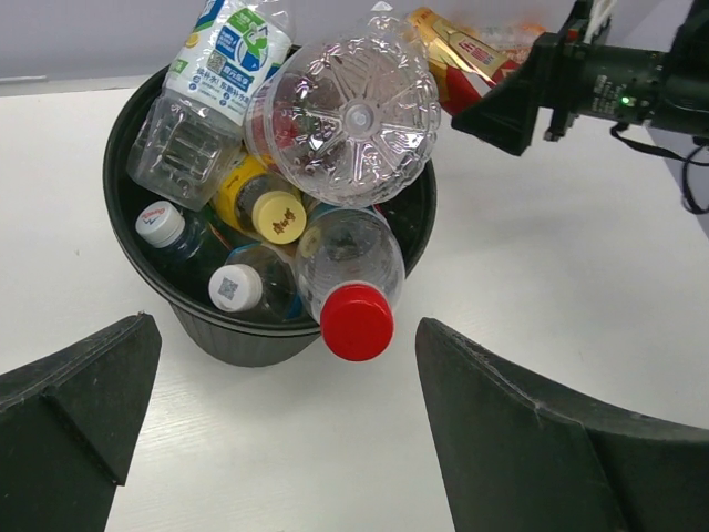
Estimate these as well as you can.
Q1. If the red cap at (357, 321) were pushed straight toward the bottle at (236, 47), which way would it move from the camera's view, right or left?
[A] left
[B] right
A1. A

Q2. If someone pokes the right side of the red cap at (357, 321) from the camera's perspective, does it slide farther or closer with respect to the bottle at (236, 47)?
[A] farther
[B] closer
A2. B

Q3. If the two objects were slid sideways until they lined up along the camera's line of sight, which would block the other from view, the red cap at (357, 321) or the bottle at (236, 47)?
[A] the red cap
[B] the bottle
A3. A

Q4. Towing the red cap at (357, 321) and the bottle at (236, 47) away from the lens together, is the bottle at (236, 47) the trailing one?
[A] no
[B] yes
A4. A

